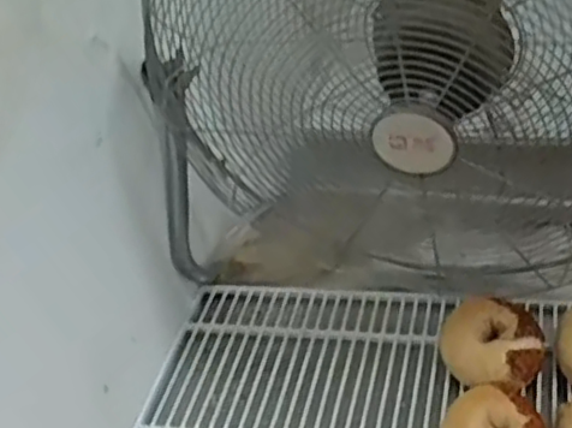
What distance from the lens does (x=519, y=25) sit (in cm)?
68.5

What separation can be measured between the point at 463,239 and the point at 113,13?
0.485 metres

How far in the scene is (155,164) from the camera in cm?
84.1

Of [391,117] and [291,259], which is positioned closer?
[391,117]

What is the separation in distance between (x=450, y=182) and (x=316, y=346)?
28.9 cm

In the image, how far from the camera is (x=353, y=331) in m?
0.871

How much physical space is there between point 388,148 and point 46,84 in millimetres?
294

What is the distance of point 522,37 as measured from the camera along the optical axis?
692 mm

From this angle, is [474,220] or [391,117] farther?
[474,220]

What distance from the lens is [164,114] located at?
2.696 feet

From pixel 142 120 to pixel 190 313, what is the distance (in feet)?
0.819

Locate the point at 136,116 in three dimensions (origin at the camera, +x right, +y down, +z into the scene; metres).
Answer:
(-0.150, -0.101, 0.806)

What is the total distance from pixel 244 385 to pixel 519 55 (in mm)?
457

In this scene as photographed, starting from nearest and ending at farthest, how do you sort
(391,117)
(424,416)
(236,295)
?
1. (391,117)
2. (424,416)
3. (236,295)

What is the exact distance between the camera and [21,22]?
2.097 ft

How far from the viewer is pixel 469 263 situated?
0.894 meters

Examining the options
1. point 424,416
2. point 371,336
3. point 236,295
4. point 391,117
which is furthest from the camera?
point 236,295

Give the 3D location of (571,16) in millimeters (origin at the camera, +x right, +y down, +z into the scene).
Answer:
(264, -183, 666)

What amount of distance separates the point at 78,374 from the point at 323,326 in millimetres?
266

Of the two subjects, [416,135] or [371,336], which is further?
[371,336]

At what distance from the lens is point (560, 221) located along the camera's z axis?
90.9 cm

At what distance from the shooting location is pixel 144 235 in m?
0.845

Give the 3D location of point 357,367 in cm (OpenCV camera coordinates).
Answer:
(8.0, 16.7, 84.2)
